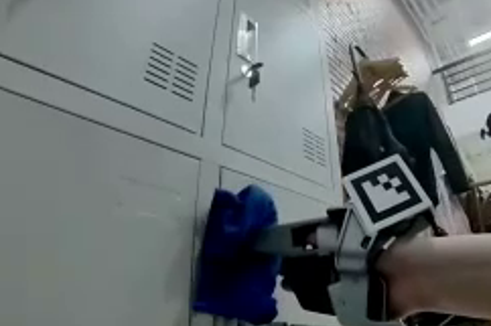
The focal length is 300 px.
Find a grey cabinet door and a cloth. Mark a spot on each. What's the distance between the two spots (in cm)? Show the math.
Grey cabinet door: at (45, 256), depth ≈ 20.4 cm
Cloth: at (236, 256), depth ≈ 31.3 cm
Gap in the image plane ≈ 14.1 cm
Depth gap = 31.3 - 20.4 = 10.9 cm
Distance = sqrt(gap in the image plane^2 + depth gap^2) = sqrt(14.1^2 + 10.9^2) = 17.8 cm
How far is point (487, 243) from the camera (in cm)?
23.9
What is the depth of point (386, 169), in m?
0.29
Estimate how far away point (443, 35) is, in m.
4.26
